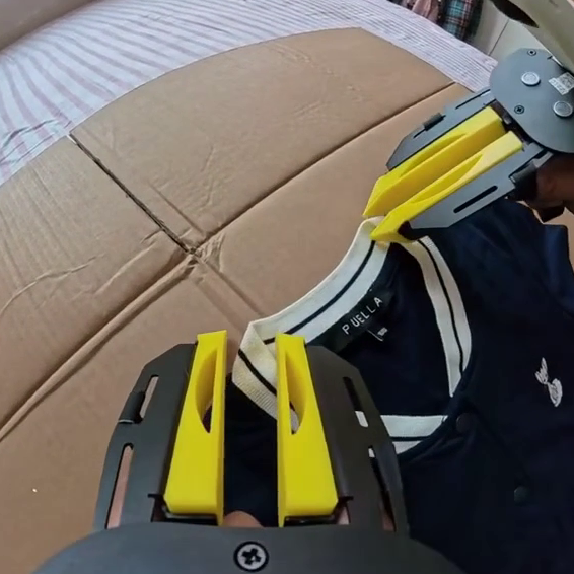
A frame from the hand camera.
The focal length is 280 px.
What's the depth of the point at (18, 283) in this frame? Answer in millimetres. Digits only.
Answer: 182
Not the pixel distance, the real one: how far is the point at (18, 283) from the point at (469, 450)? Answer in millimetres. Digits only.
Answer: 407
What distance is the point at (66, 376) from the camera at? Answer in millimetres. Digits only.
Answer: 163
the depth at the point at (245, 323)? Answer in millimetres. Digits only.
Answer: 205
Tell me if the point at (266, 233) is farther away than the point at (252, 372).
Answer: yep
